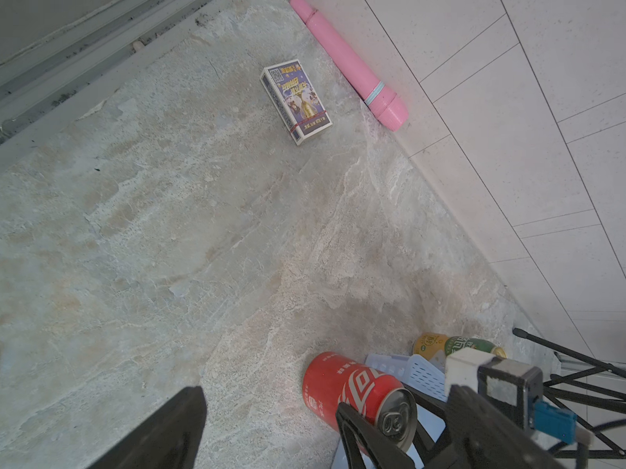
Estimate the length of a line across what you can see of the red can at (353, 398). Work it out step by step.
Physical size ~ 11.8 cm
Endpoints: (303, 378), (416, 423)
Size in the image = sqrt((416 - 303)**2 + (423 - 378)**2) = 122 px
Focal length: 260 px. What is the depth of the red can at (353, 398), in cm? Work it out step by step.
Depth = focal length * physical size / size in the image = 260 * 11.8 / 122 = 25.1 cm
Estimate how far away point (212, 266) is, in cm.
26.1
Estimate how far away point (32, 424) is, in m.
0.180
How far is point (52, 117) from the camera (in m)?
0.210
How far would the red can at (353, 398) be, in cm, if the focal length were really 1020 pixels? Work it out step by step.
Depth = focal length * physical size / size in the image = 1020 * 11.8 / 122 = 98.7 cm
